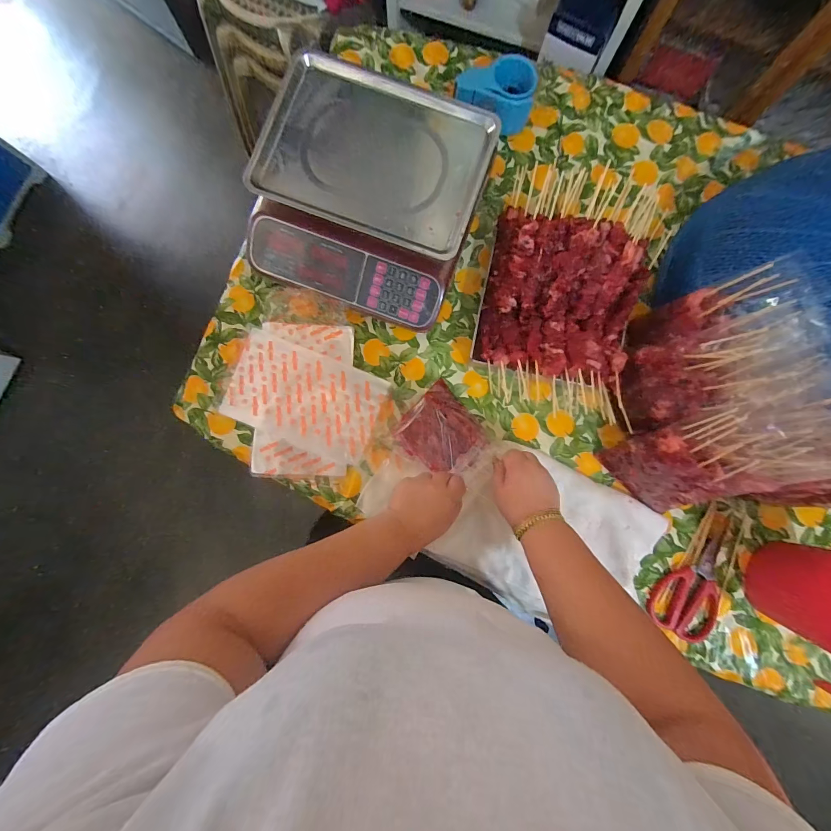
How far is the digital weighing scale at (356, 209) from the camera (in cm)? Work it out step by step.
Endpoints: (400, 81), (322, 294)
Actual span ~ 36.0 cm
Span in pixels = sqrt((400 - 322)**2 + (294 - 81)**2) = 227 px
Focal length ~ 350 px
Depth = focal length * actual span / span in pixels = 350 * 36.0 / 227 = 55.5 cm
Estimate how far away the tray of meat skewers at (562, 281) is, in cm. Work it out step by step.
Endpoints: (605, 167), (553, 404)
Actual span ~ 38.0 cm
Span in pixels = sqrt((605 - 553)**2 + (404 - 167)**2) = 243 px
Depth = focal length * actual span / span in pixels = 350 * 38.0 / 243 = 54.7 cm
